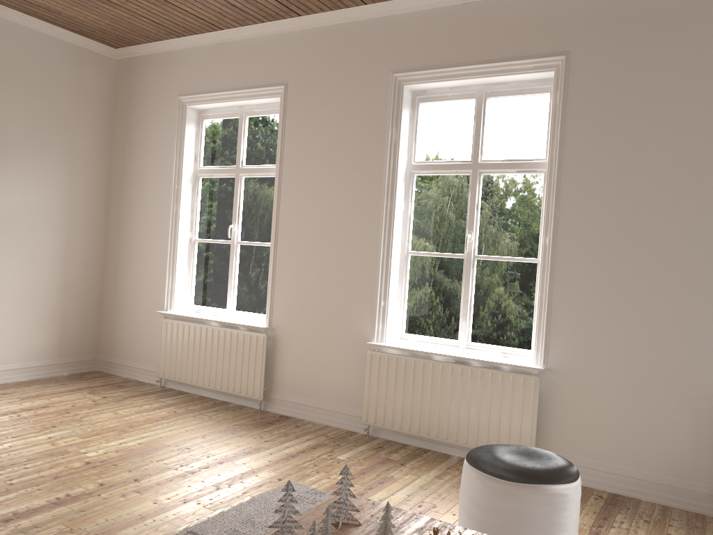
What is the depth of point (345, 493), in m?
2.181
